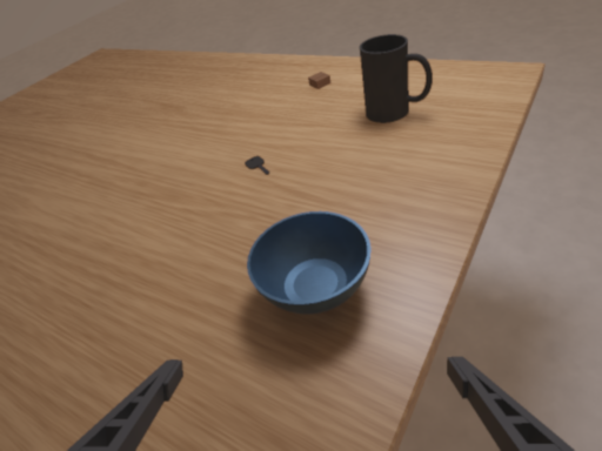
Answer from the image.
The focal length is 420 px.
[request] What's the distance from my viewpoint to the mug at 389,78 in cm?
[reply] 58.8 cm
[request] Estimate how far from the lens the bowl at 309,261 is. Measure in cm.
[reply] 44.9 cm
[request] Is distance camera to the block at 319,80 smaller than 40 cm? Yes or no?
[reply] No
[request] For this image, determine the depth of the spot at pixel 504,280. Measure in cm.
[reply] 115.7 cm
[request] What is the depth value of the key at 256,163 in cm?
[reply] 61.4 cm
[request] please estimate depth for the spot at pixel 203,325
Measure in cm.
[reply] 41.9 cm
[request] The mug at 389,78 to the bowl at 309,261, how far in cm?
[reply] 30.5 cm
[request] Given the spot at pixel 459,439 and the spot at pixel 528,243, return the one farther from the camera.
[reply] The spot at pixel 528,243
